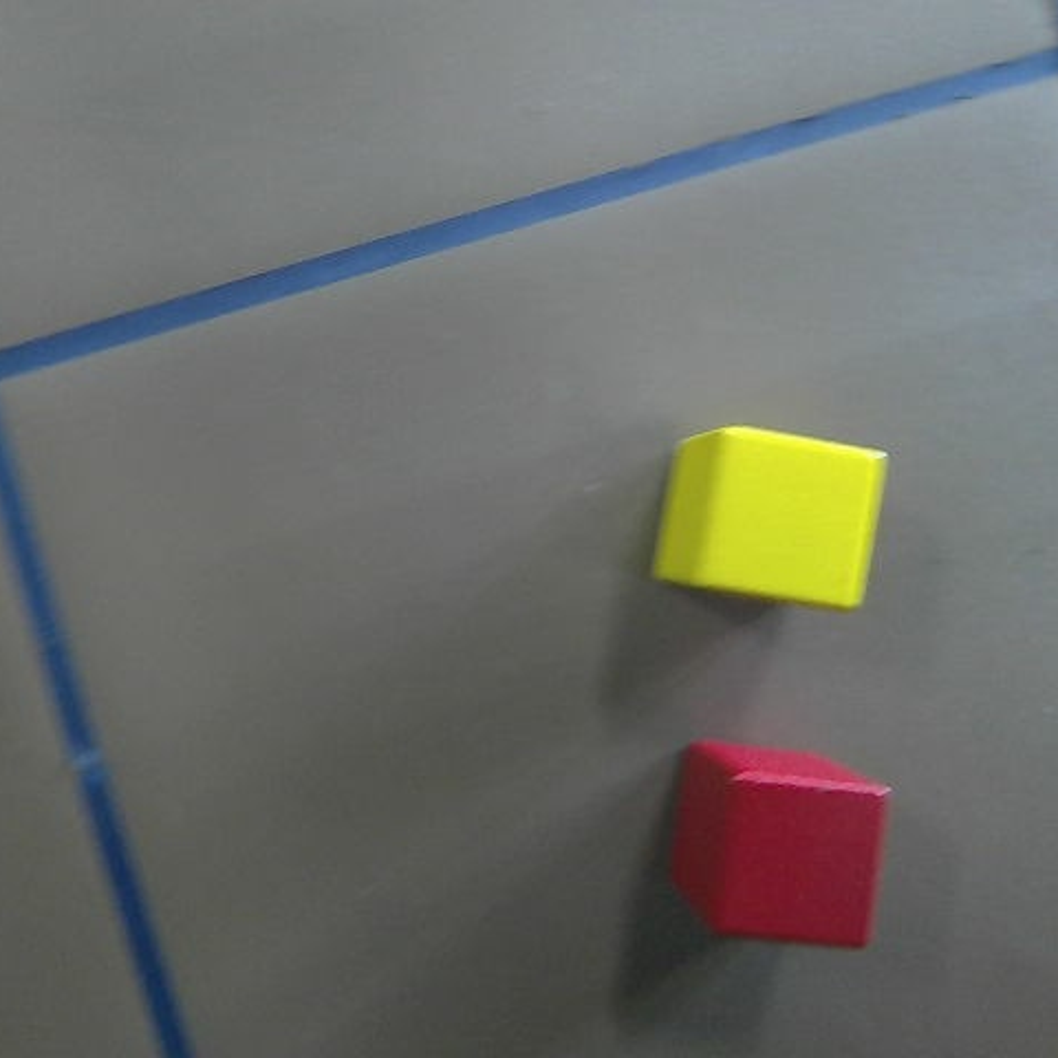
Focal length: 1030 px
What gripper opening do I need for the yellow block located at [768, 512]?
About 6.7 centimeters.
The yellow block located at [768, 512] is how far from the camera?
About 30.4 centimeters.
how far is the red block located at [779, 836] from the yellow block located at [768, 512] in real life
About 9.6 centimeters.
